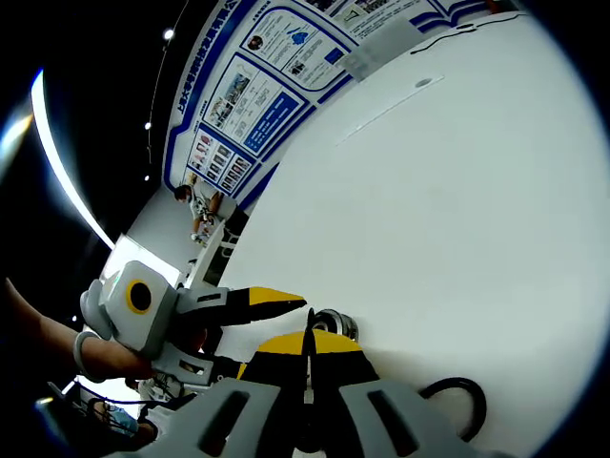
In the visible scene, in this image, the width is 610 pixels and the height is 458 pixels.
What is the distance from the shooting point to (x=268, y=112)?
206.0 cm

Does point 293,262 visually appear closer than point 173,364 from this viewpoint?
No

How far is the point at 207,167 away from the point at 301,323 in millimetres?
3557

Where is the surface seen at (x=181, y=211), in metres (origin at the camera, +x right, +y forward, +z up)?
(-2.815, 3.812, 0.538)

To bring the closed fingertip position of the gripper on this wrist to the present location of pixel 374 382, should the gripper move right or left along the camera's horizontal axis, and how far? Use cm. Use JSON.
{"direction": "right", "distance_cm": 1.9}

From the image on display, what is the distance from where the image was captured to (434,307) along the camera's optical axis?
101mm

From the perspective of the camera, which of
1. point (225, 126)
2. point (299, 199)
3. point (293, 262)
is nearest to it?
point (293, 262)

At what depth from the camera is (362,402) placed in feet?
0.148

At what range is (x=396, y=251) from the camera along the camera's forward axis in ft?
0.496

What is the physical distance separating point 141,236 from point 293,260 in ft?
15.305

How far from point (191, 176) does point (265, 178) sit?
1631mm

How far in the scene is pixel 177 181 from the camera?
3.506 metres

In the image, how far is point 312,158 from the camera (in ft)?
1.674

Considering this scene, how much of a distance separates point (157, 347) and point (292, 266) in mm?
197

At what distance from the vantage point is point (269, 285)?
296 millimetres

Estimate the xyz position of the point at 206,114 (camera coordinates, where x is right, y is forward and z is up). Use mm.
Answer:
(-1410, 2147, 1673)

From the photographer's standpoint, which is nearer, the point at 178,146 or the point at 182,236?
the point at 178,146

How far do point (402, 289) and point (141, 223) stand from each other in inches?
192.48

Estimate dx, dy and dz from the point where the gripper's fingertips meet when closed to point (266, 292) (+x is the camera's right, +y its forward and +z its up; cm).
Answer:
(-4.0, 3.6, 1.4)

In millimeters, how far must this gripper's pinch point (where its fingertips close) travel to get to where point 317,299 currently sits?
69

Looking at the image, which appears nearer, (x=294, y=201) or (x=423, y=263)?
(x=423, y=263)

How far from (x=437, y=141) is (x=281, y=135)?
8.175ft

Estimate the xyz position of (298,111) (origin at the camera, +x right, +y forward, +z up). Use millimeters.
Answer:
(-116, 2000, 1426)

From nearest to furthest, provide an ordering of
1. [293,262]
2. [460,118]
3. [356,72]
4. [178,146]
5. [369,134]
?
1. [460,118]
2. [293,262]
3. [369,134]
4. [356,72]
5. [178,146]

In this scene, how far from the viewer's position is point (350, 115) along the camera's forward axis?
0.482 meters

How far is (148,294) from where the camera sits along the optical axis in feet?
0.394

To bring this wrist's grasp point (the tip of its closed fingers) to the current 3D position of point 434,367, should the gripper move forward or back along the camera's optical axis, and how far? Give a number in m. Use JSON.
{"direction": "back", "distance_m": 0.047}
